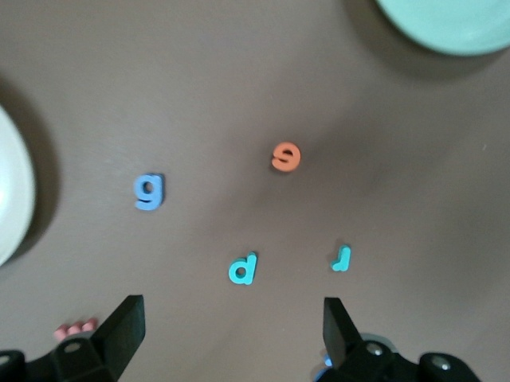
The blue plate @ (450, 27) is the target. How far do I shift sideways and vertically to align (millimeters)? Number only. Use signs: + is left and up.
Answer: [-184, 193]
find the forward offset of the blue plate @ (450, 27) from the fingertips along the gripper's pointing direction
Report lengths in millimeters. Number only.
Answer: 129
